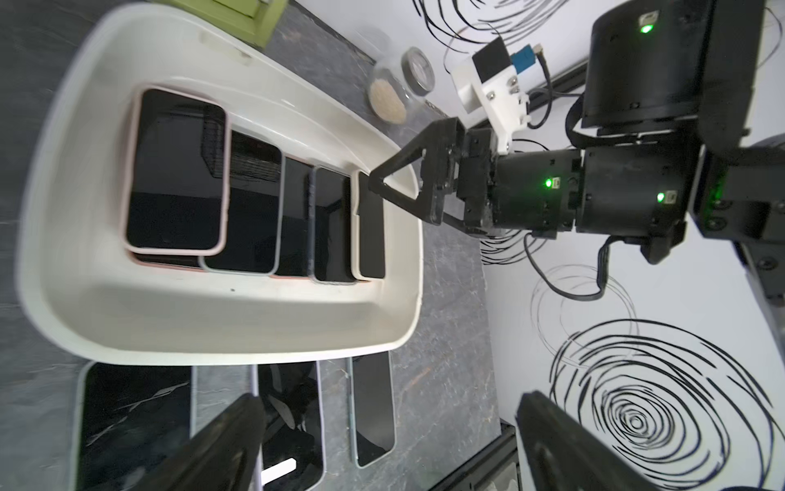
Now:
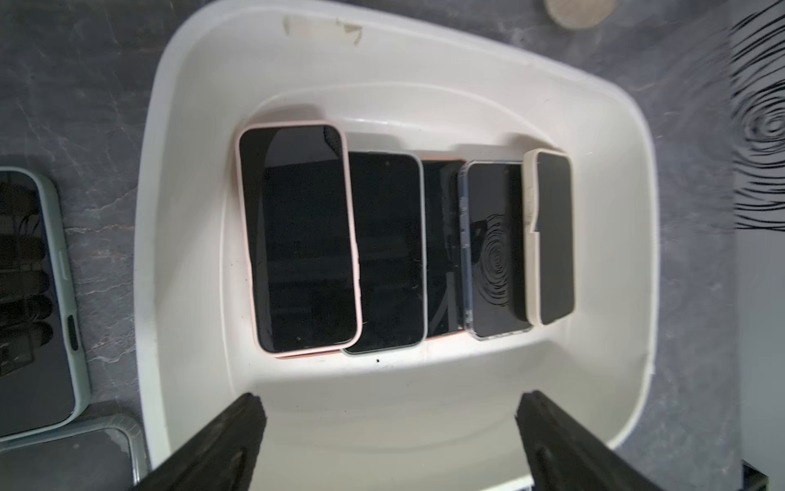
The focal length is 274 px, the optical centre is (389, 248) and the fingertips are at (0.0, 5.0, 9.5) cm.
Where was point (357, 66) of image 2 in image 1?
[245, 80]
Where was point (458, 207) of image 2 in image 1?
[308, 192]
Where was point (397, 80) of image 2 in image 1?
[272, 99]
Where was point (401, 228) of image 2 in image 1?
[265, 191]
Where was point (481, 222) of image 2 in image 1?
[324, 205]
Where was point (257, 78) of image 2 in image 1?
[169, 58]
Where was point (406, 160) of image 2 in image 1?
[273, 148]
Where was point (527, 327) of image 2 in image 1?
[352, 281]
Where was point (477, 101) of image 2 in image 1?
[324, 130]
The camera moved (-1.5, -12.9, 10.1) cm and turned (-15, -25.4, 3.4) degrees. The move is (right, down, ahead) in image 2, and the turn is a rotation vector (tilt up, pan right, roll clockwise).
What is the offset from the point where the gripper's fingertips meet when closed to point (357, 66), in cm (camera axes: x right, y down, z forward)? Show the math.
Match in image 1: (245, 80)
Lens distortion: small, but non-square pixels can throw off triangulation
Depth by eye: about 18.4 cm
Right of the camera: about -2.1 cm
Down from the camera: about -11.4 cm
From the fingertips = (right, down, depth) - fingertips = (-2.1, -11.4, 18.4) - (0.0, 5.0, 9.5) = (-2.1, -16.4, 8.9) cm
Between the fingers? no
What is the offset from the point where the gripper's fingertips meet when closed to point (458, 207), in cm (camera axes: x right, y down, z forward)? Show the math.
Match in image 1: (308, 192)
Lens distortion: small
Without the rotation = (308, 192) rotated by (15, 25.4, -3.4) degrees = (425, 115)
Disparity in y = 115 - 207 = -92 px
Pixels from centre = 115 - 248 = -133 px
Depth = (focal length * move down - pixels from centre * move ahead) / disparity = (274 * (-12.9) - (-133) * 10.1) / (-92) = (-3534.6 - (-1343.3)) / (-92) = -2191.3 / (-92) = 23.8 cm
Right of the camera: about 6.0 cm
Down from the camera: about -3.3 cm
From the fingertips = (right, down, depth) - fingertips = (6.0, -3.3, 23.8) - (0.0, 5.0, 9.5) = (6.0, -8.3, 14.3) cm
Between the fingers? no
